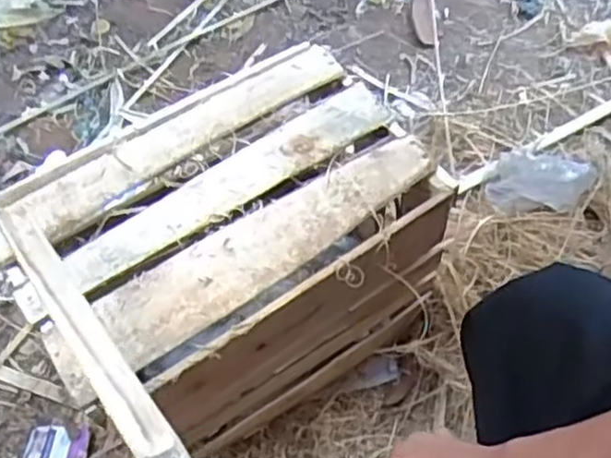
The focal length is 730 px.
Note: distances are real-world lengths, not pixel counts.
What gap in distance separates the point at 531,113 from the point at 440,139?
20.9 centimetres

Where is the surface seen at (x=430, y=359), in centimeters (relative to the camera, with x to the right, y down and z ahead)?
(20.0, 20.9, 116.8)

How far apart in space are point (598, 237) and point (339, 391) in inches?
21.02

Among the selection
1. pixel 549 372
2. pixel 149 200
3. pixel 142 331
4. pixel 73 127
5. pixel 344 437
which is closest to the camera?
pixel 549 372

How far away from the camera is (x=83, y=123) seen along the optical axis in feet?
4.941

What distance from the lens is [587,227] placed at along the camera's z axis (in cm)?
130.6

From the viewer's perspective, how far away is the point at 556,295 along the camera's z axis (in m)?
0.535

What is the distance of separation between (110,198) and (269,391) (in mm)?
395

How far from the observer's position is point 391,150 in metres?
0.957

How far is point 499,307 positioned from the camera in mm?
538

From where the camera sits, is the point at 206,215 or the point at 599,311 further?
the point at 206,215

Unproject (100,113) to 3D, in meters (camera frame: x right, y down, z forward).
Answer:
(-0.425, -0.240, 1.520)

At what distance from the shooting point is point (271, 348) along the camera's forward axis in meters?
0.957

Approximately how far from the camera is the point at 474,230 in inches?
49.42

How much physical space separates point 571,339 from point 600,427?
73mm

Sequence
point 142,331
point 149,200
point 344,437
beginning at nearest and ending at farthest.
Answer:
point 142,331 → point 149,200 → point 344,437

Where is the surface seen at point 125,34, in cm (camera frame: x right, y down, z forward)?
(-39.9, -43.0, 162.2)

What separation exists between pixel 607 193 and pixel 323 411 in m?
0.682

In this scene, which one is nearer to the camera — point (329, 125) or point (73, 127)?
point (329, 125)

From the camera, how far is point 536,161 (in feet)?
4.335

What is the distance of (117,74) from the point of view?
1565 mm

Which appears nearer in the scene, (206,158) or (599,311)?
(599,311)

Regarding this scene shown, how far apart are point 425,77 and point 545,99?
0.843 feet
